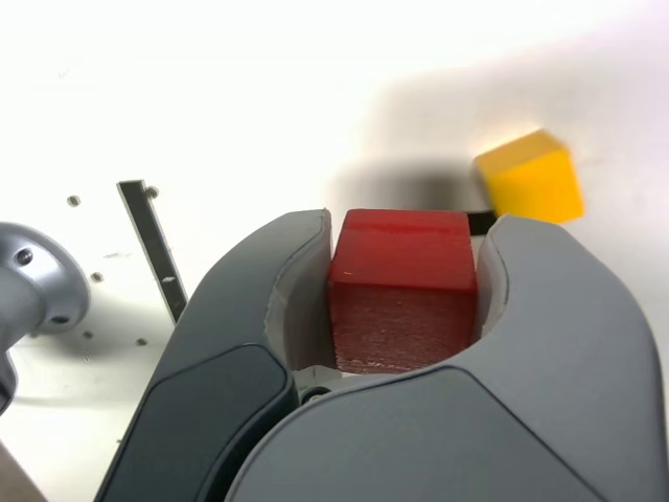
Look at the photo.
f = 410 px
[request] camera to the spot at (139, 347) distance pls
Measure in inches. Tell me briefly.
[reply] Roughly 14 inches.
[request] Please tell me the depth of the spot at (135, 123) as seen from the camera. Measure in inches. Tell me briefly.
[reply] Estimated at 10 inches.
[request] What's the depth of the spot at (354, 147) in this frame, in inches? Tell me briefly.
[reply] Maybe 10 inches.
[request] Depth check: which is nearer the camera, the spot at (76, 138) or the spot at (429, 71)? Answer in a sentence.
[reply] Pretty sure it's the spot at (429, 71).
